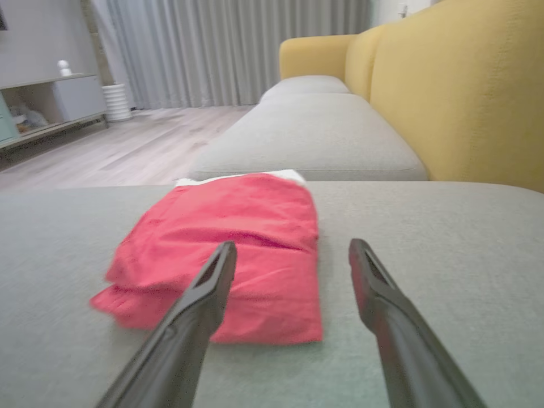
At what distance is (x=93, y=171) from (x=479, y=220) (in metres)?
1.980

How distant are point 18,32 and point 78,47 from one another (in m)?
0.638

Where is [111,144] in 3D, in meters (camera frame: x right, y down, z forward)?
(-1.251, -0.460, 2.289)

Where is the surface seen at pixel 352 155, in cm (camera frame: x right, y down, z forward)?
(17.7, -10.6, 61.4)

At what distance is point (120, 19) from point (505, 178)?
422.8 centimetres

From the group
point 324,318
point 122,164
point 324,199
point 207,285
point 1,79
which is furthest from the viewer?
point 1,79

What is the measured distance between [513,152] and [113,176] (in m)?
1.776

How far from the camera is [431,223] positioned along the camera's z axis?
0.298 metres

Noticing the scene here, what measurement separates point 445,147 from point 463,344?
19.98 inches

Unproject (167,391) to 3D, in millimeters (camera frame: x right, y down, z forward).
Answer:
(-22, 40, 57)

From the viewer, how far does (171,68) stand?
11.795 ft

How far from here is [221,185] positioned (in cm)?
27.6

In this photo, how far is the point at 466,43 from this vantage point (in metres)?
0.512

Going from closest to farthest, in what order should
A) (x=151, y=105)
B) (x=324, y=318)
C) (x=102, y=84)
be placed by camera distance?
(x=324, y=318) < (x=102, y=84) < (x=151, y=105)

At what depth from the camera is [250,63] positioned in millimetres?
3453

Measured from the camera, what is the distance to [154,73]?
3.644m

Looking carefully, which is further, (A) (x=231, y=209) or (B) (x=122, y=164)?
(B) (x=122, y=164)

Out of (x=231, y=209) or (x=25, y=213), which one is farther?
(x=25, y=213)

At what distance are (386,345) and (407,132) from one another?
0.837m

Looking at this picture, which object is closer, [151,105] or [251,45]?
[251,45]

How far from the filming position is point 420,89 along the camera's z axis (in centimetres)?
72.6

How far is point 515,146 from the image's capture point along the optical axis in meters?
0.472

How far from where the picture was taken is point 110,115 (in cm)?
311.1
